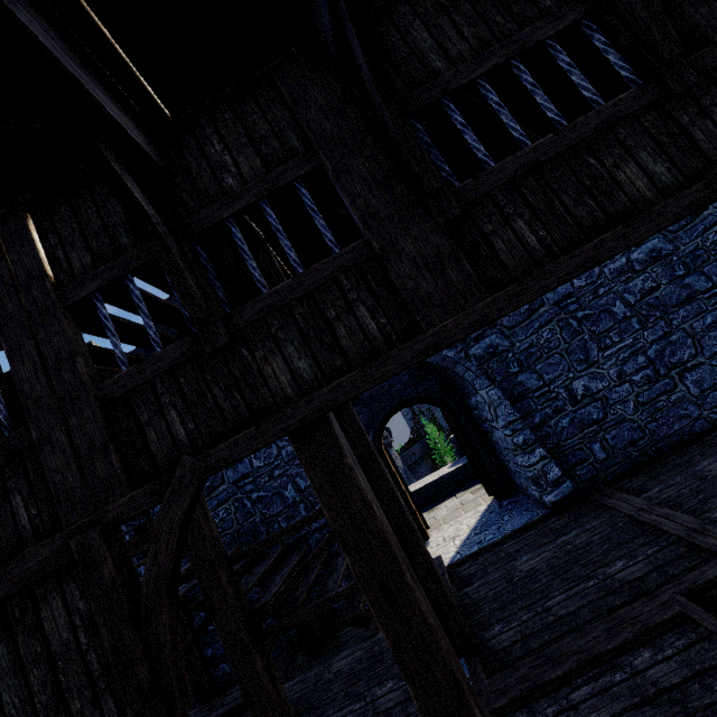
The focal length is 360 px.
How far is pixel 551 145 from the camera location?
2.75 metres

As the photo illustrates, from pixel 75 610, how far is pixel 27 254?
9.39 ft

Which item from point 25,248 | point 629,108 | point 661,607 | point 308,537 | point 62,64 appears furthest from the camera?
point 308,537

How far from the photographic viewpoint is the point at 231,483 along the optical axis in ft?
22.8

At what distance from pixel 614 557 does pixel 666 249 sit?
567cm

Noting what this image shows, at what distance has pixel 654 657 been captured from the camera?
2.99 m

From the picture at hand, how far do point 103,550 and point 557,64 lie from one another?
7664mm

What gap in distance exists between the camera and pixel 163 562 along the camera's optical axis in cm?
254

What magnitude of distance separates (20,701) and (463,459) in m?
10.4

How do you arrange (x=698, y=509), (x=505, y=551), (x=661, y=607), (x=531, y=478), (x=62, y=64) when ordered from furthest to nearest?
(x=531, y=478), (x=505, y=551), (x=698, y=509), (x=661, y=607), (x=62, y=64)

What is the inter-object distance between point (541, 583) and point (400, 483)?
3.63m

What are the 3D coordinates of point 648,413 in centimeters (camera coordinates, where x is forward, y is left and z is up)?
(632, -510, -98)

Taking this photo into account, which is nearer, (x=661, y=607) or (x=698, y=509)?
(x=661, y=607)

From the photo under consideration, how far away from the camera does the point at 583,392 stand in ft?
21.3

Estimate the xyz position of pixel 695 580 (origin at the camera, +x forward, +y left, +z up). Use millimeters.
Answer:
(3441, -3232, -2135)

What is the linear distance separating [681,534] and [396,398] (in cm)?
508

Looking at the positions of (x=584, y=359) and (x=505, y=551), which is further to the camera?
(x=584, y=359)

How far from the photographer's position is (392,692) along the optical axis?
4137mm

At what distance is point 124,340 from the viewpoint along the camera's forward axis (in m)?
4.22

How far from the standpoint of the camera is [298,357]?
8.95ft

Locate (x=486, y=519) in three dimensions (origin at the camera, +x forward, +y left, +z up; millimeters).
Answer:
(7309, -2615, -3277)

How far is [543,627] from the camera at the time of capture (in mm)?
3896

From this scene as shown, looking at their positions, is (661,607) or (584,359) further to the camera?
(584,359)
